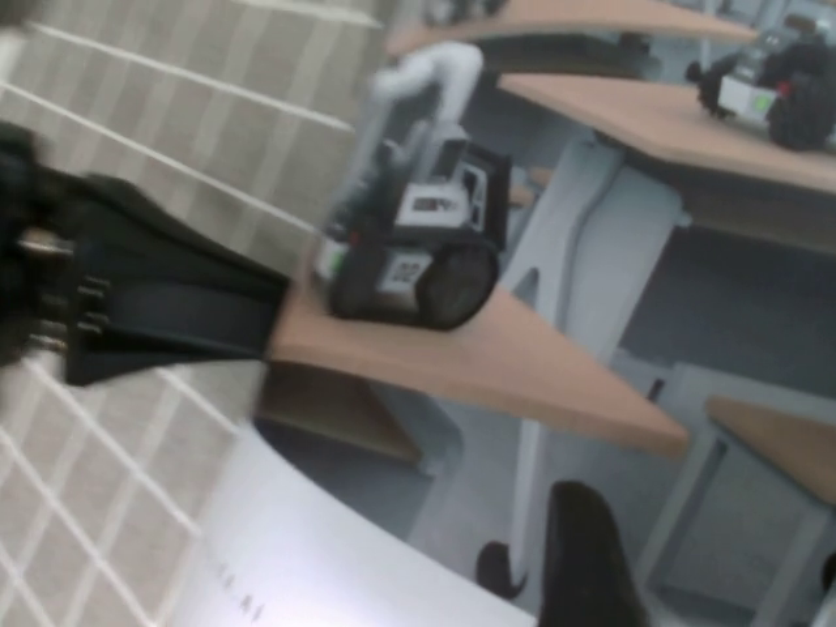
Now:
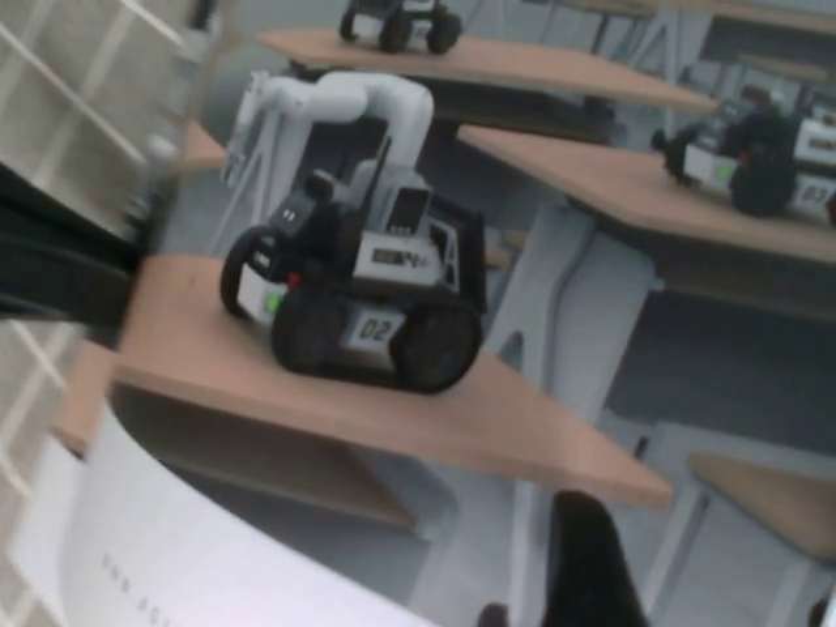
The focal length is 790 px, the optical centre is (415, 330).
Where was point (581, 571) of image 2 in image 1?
on the gripper
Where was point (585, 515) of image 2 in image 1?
on the gripper
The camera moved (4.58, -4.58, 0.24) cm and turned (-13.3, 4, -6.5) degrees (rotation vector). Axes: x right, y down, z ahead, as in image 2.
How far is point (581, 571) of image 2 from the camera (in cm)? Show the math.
Match in image 1: it moves with the camera, so can't triangulate
Estimated depth ≈ 9.1 cm
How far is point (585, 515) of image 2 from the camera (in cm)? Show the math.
Match in image 1: it moves with the camera, so can't triangulate
Estimated depth ≈ 10.4 cm
